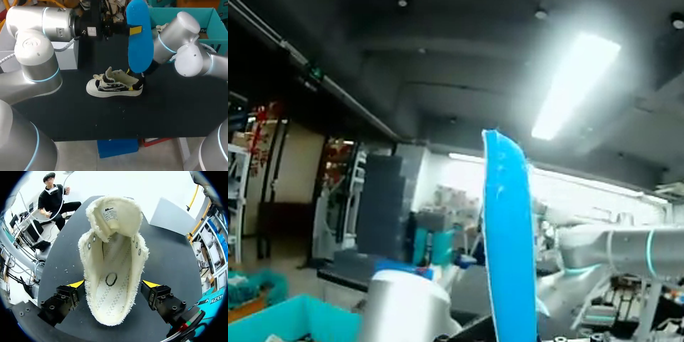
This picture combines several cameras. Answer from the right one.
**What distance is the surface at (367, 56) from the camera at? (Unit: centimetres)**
334.0 centimetres

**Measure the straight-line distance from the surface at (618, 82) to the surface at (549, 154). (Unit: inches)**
86.4 inches

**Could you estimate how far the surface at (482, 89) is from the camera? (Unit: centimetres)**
335.0 centimetres

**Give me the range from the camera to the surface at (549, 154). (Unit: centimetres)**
424.1 centimetres

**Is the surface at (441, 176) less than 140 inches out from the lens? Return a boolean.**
False

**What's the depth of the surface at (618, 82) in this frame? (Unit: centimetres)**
214.6 centimetres

